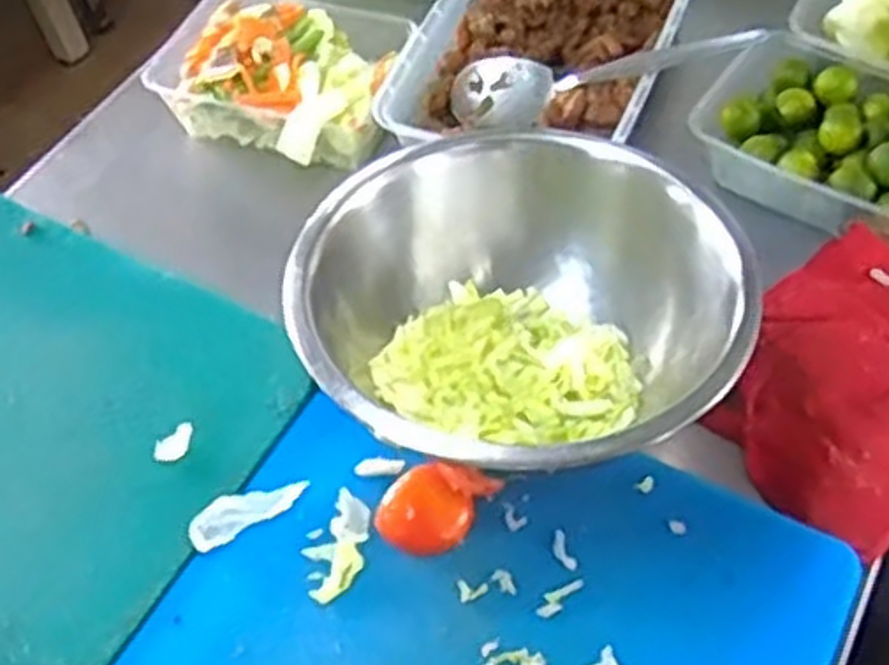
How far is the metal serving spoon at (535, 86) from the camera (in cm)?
73.1
